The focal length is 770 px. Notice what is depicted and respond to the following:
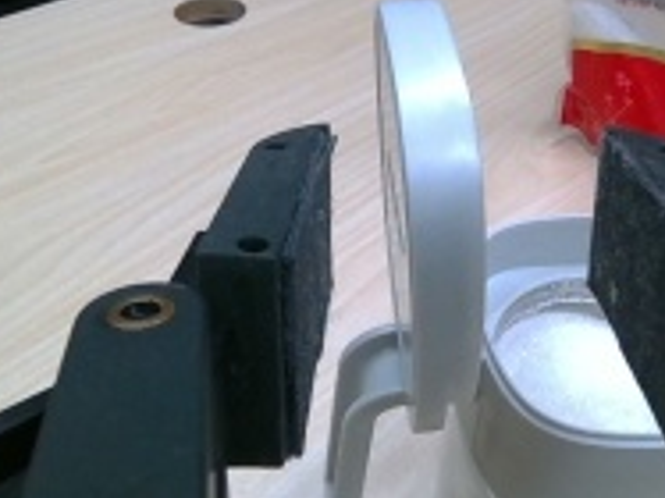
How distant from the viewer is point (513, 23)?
52.7cm

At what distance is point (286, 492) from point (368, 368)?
8.9 centimetres

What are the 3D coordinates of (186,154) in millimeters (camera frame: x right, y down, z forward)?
(-75, -50, 412)

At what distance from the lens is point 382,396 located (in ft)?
0.621

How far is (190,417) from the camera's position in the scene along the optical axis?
6.3cm

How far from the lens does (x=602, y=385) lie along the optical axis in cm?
20.0

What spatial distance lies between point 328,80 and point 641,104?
0.611 feet

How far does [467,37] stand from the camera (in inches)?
20.12

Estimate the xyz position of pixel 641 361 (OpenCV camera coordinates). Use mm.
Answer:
(39, 14, 94)

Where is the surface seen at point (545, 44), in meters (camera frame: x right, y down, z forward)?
(0.145, -0.139, 0.503)

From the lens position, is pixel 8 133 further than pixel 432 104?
Yes

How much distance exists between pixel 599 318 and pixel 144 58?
0.358 meters

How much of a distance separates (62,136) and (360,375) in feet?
0.928

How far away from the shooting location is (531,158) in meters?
0.407

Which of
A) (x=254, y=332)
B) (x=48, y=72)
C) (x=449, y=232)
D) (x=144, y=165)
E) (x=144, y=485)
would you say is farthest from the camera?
(x=48, y=72)

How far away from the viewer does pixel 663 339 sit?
3.41 inches

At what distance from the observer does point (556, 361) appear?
20.6cm

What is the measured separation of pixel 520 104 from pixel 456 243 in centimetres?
35.1

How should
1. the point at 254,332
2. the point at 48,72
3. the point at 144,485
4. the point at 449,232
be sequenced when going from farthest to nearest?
the point at 48,72 > the point at 449,232 > the point at 254,332 > the point at 144,485

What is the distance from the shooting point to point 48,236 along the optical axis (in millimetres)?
365

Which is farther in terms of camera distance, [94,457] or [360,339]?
[360,339]

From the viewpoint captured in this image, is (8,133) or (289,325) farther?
(8,133)
